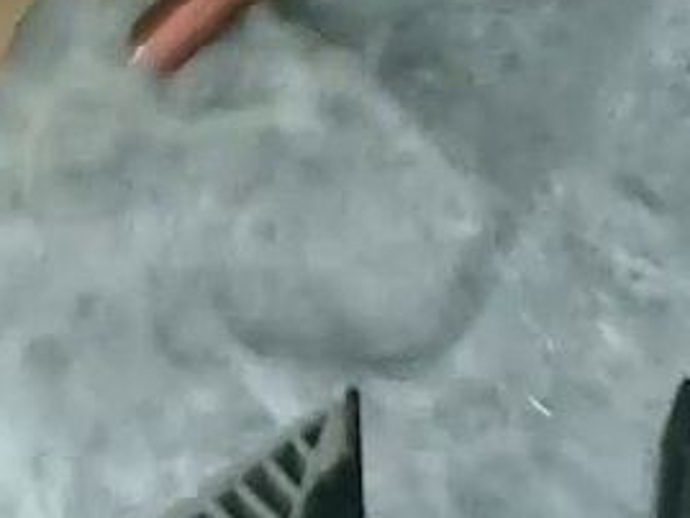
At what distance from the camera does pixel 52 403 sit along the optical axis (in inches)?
7.72

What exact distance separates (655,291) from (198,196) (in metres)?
0.072

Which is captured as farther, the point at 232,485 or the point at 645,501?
the point at 645,501

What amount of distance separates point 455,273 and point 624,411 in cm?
3.3

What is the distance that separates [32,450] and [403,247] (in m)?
0.073

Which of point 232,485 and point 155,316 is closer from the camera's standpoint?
point 232,485

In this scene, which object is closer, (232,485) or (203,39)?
(232,485)

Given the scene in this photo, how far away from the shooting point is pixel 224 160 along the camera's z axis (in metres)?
0.183

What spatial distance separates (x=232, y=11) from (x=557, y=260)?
0.201 ft

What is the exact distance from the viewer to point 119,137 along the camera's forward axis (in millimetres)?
189

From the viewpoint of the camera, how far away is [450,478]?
7.00 inches

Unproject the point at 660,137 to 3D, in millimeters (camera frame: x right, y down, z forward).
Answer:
(45, -17, 162)

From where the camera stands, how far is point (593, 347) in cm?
16.9

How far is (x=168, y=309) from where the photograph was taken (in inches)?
7.44

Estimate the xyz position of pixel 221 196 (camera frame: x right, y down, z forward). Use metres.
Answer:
(-0.019, -0.010, 0.185)

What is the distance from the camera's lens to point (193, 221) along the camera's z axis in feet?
0.612

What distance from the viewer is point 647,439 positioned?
6.68 inches

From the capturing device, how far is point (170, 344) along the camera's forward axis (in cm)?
18.9

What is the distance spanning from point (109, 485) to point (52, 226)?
43 mm

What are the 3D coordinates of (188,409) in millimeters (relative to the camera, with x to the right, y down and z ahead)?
(-25, 24, 189)
